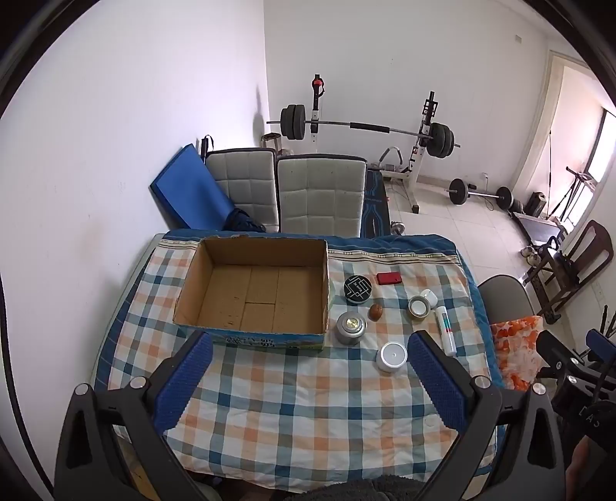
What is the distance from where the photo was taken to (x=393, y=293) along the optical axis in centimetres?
64.1

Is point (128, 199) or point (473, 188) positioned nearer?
point (128, 199)

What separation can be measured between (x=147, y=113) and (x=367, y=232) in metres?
1.575

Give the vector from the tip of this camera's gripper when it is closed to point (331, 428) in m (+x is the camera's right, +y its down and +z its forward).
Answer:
(0.048, 0.323, 0.283)

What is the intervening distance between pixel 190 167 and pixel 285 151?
141.4cm

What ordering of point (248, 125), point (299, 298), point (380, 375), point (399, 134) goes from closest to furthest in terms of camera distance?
point (380, 375)
point (299, 298)
point (248, 125)
point (399, 134)

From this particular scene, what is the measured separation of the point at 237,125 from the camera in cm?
144.9

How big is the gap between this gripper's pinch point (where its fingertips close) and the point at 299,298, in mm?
505

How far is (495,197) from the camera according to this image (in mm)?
2297

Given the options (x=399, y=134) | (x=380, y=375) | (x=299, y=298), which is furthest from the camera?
(x=399, y=134)

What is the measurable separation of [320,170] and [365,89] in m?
1.509

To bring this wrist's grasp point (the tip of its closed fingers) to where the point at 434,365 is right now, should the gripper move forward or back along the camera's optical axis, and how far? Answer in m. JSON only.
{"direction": "back", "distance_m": 0.047}

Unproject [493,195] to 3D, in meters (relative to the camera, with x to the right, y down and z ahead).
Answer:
(2.356, -0.840, 2.246)

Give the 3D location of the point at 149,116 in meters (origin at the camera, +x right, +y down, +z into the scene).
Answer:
(-0.619, -0.559, 0.624)

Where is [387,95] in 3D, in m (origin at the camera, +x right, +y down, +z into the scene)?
(0.750, -1.583, 1.745)

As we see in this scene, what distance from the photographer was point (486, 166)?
2079 mm

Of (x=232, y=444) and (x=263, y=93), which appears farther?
(x=263, y=93)

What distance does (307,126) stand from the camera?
1969 mm

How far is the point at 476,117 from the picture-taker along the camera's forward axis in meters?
1.664

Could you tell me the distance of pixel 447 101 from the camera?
5.368 ft

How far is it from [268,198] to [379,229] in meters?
0.929

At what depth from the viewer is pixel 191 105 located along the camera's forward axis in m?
0.868

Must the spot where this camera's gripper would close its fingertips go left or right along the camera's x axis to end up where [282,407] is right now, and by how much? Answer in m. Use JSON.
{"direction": "left", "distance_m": 0.060}

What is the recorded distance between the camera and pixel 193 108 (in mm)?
894

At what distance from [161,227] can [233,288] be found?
0.533 meters

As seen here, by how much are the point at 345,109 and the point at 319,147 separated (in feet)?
1.649
